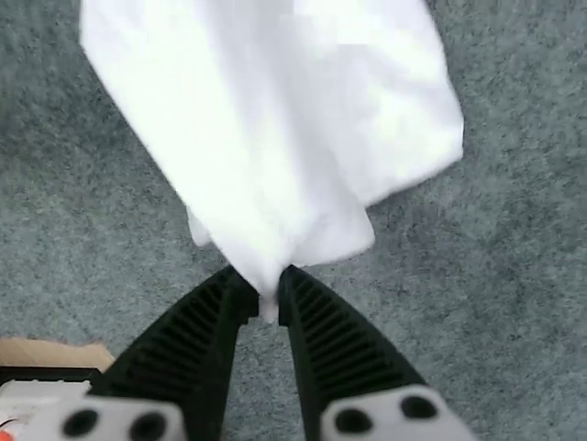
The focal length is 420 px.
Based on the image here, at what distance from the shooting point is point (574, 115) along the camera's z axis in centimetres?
19.5

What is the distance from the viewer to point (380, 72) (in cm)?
17.0

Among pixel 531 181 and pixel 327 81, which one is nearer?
pixel 327 81

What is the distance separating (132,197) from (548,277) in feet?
0.740

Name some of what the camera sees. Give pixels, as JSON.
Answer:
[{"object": "white shirt", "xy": [276, 129]}]

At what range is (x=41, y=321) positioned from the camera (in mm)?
239

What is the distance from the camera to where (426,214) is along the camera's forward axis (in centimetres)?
21.4

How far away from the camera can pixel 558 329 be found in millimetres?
242

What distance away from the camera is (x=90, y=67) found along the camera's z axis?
0.606 feet

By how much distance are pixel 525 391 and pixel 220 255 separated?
8.17 inches

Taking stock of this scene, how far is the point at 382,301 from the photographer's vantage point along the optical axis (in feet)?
0.770

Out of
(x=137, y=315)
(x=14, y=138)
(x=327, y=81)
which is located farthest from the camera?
(x=137, y=315)

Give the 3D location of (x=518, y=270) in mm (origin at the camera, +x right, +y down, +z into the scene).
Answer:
(125, 30, 227)

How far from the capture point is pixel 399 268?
22.7 cm

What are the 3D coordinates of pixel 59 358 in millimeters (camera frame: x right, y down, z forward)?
(-137, 86, 251)

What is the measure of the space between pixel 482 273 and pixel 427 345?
0.054m

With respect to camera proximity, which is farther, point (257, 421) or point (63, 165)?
point (257, 421)

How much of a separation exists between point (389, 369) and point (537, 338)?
0.665 feet
